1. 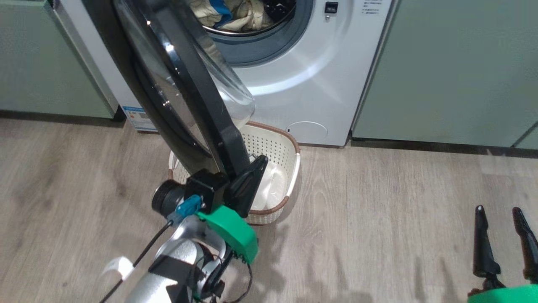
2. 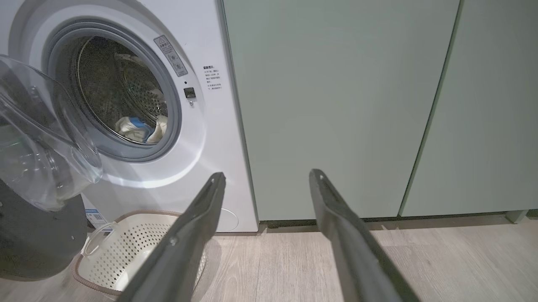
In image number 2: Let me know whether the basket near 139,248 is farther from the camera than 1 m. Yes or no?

No.

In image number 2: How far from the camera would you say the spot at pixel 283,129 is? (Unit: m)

0.464 m.

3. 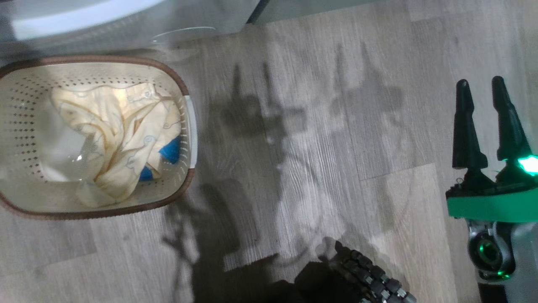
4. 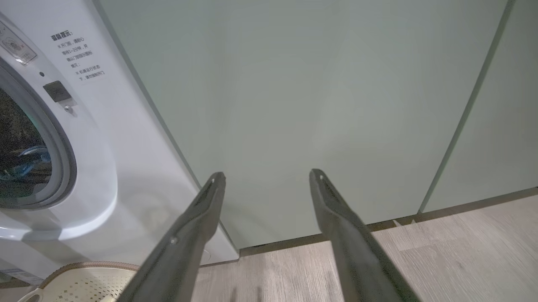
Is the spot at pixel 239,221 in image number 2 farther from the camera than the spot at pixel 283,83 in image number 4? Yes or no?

Yes.

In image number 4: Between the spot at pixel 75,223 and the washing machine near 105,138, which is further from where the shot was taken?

The spot at pixel 75,223.

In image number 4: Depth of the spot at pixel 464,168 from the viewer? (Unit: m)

0.368 m.

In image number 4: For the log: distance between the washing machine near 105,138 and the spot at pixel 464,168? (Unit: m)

0.583 m.

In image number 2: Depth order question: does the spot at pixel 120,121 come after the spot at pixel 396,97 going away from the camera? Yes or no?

Yes.

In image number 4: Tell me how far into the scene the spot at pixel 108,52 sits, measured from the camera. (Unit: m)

0.195 m.

